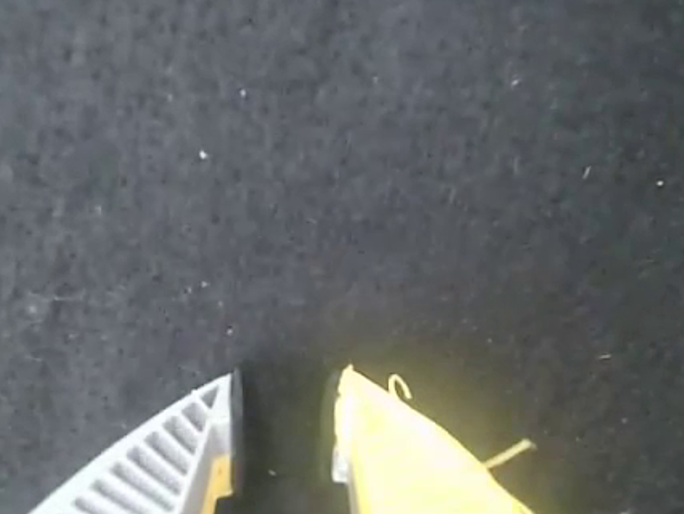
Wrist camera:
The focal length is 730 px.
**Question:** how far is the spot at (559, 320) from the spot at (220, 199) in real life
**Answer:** 68 mm

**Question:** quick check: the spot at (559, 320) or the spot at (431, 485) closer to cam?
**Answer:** The spot at (431, 485)

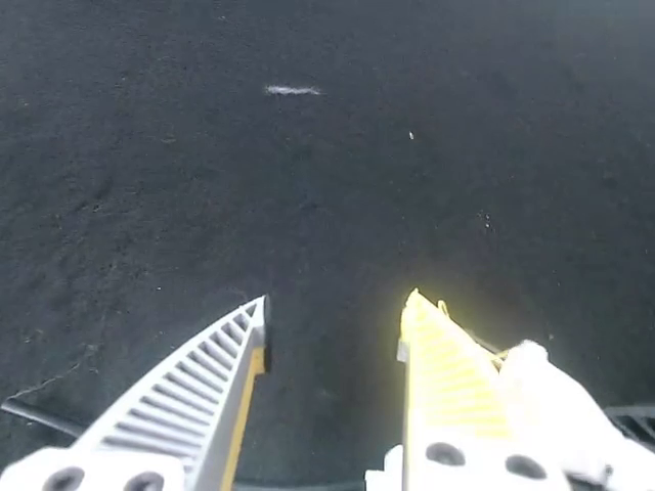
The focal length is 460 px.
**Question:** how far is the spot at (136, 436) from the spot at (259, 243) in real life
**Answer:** 153 mm

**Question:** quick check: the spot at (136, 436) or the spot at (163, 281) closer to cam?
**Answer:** The spot at (136, 436)

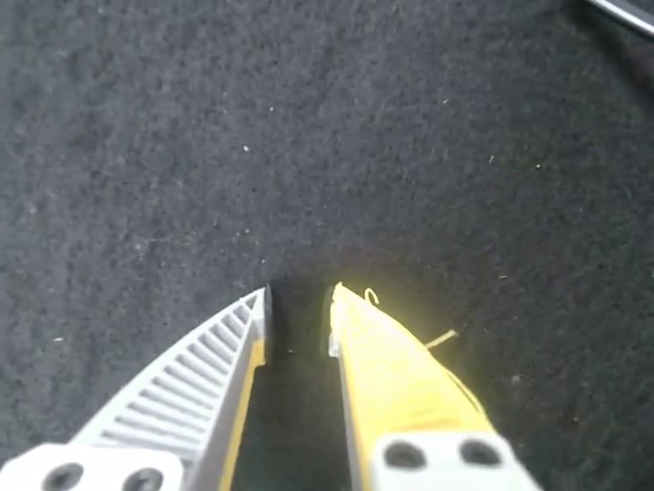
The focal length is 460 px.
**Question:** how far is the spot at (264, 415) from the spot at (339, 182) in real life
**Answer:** 73 mm

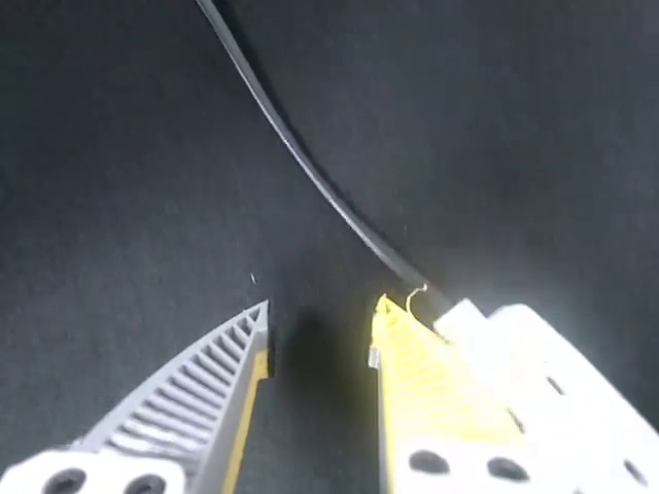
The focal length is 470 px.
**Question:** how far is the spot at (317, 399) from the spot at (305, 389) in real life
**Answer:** 4 mm

